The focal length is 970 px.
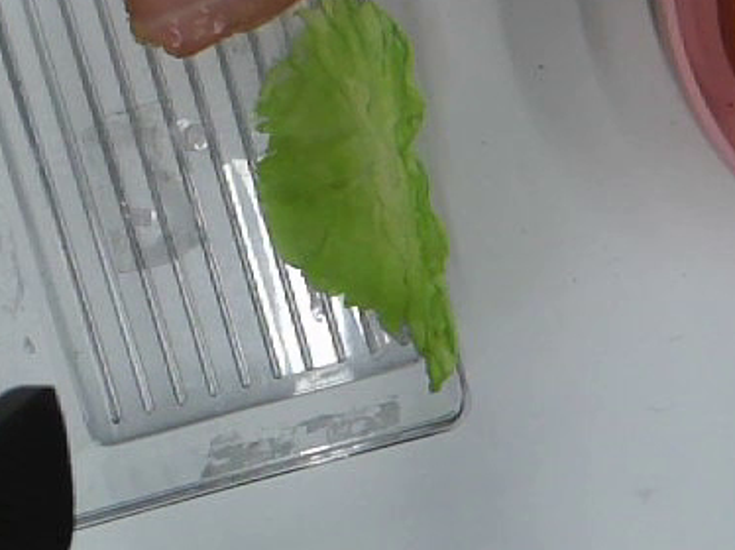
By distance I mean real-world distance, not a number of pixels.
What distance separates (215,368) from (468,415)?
0.087m

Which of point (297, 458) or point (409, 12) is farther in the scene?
point (297, 458)

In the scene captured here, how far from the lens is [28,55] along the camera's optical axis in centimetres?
31.6

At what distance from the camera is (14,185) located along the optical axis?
32.3 centimetres

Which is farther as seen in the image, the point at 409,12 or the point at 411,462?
the point at 411,462

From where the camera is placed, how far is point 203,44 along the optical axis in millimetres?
307

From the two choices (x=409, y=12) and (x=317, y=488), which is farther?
(x=317, y=488)

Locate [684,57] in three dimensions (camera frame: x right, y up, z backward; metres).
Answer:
(0.095, 0.065, -0.283)

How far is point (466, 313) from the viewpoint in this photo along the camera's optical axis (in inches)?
12.90

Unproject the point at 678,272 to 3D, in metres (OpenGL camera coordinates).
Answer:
(0.105, 0.001, -0.323)

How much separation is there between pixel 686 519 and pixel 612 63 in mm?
158

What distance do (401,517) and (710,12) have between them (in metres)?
0.195

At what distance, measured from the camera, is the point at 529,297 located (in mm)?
326

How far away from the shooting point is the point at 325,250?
0.316 metres

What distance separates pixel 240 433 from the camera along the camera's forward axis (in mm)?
335

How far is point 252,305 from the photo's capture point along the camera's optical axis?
328 millimetres

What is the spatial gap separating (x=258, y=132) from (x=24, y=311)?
97mm

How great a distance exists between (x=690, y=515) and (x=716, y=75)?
0.150 m

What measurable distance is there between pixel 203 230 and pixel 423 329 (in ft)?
0.270

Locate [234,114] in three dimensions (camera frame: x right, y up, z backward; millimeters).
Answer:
(-44, 53, -318)

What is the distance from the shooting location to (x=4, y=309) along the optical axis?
12.96 inches
